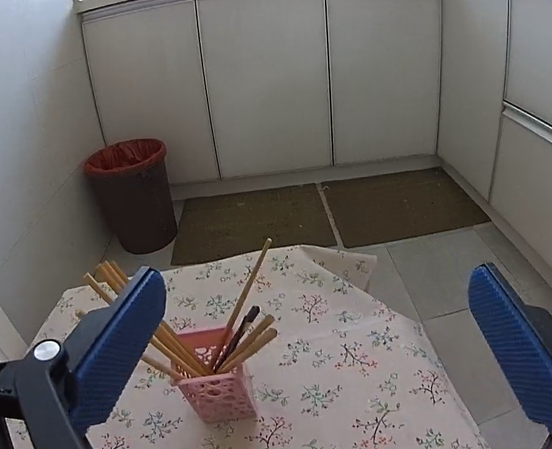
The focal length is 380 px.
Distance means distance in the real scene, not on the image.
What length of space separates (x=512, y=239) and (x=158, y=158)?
41.99 inches

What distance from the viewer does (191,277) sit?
0.632 meters

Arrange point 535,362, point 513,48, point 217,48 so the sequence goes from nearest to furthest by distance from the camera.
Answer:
point 535,362
point 513,48
point 217,48

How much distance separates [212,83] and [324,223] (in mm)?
577

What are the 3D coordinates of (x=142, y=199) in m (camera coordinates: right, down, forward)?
(-0.394, -0.064, 1.063)

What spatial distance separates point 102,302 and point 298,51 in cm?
92.0

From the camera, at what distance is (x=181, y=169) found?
51.81 inches

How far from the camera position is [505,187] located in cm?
90.8

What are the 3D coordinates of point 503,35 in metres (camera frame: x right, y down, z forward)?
(0.576, -0.466, 0.744)

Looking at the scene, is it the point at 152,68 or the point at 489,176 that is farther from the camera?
the point at 152,68

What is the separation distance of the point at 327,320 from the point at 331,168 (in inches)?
35.28

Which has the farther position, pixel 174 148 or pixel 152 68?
pixel 174 148

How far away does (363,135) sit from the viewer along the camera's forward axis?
50.34 inches

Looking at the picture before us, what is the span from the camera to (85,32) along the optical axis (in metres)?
1.010

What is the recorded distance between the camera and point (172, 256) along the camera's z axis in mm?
1134

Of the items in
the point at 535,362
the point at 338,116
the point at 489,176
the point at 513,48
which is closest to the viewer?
the point at 535,362

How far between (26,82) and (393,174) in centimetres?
127.2

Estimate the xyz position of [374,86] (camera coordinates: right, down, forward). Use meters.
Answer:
(0.329, -0.458, 1.175)

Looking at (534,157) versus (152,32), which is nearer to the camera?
(534,157)

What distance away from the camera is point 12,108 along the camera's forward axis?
2.284ft

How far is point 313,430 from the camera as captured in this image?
1.304 ft

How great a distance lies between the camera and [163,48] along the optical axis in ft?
3.496

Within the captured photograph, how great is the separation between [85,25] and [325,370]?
1.194 meters
